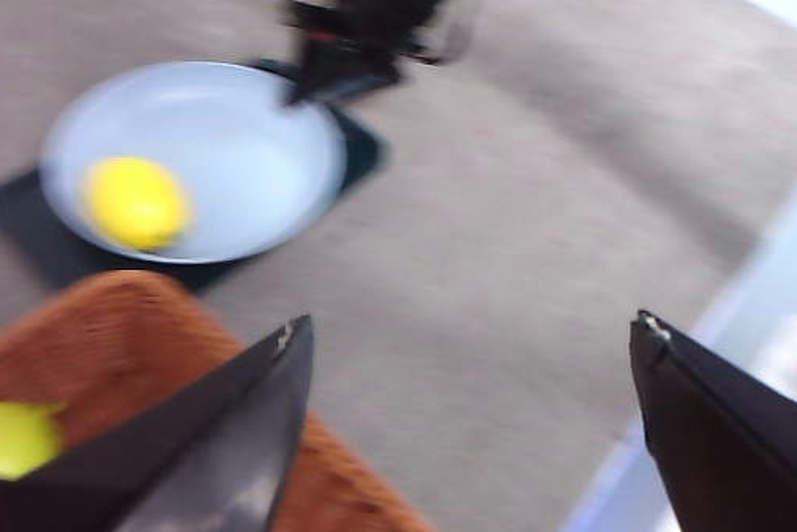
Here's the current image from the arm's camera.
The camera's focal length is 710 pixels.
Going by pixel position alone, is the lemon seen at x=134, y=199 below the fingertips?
No.
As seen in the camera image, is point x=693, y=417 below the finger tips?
Yes.
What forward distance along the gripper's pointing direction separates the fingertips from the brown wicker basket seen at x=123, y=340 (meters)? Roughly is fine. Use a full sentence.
In the pointing direction, the distance still to close between the jaws and the brown wicker basket seen at x=123, y=340 is 0.27 meters.
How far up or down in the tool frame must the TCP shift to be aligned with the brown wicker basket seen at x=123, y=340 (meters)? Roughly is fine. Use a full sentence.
For the arm to point straight at the brown wicker basket seen at x=123, y=340, its up/down shift in the gripper frame is 0.17 meters down.
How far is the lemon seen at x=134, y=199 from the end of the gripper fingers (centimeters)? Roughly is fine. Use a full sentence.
The gap from the gripper tips to the lemon seen at x=134, y=199 is around 43 centimeters.
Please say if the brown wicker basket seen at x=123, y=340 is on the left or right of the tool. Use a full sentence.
To line up with the brown wicker basket seen at x=123, y=340, the gripper must shift left.
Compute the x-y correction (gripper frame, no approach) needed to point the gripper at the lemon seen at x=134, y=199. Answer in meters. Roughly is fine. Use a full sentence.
Aligning the claw with the lemon seen at x=134, y=199 in the tool frame takes 0.23 meters left and 0.11 meters down.
